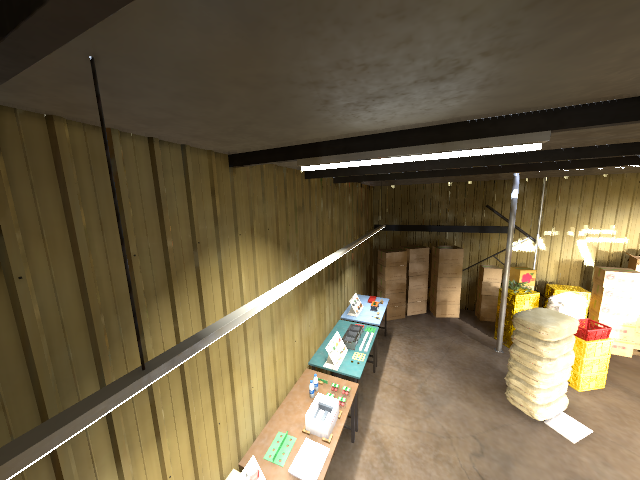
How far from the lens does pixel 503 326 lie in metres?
4.28

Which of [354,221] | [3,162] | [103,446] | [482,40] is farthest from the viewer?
[354,221]

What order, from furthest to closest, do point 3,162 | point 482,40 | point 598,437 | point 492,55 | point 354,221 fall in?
point 354,221
point 598,437
point 3,162
point 492,55
point 482,40

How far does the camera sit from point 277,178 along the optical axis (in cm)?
228.0

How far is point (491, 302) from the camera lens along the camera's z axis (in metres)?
5.33

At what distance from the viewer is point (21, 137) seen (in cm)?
85.5

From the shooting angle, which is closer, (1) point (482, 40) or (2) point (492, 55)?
(1) point (482, 40)

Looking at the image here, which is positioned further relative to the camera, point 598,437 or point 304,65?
point 598,437

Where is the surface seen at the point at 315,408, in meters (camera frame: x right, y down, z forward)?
(-0.044, 1.651, 2.311)

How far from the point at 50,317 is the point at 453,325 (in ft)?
20.29

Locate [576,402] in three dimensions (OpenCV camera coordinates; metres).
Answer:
(3.540, 2.243, 3.256)

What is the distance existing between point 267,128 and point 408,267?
519.1cm

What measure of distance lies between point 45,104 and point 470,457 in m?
4.28

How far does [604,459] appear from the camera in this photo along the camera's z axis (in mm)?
2549

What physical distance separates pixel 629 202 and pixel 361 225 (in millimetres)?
5113

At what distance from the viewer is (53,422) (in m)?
0.54

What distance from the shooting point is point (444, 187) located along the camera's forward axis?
5.79 metres

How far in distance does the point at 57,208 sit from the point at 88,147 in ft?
0.95

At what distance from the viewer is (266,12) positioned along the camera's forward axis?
1.478ft

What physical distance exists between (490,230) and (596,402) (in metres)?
3.31

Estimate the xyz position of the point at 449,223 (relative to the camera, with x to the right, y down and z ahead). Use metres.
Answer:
(3.222, -0.410, 5.868)

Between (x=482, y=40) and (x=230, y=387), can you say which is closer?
(x=482, y=40)

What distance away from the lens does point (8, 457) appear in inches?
18.34
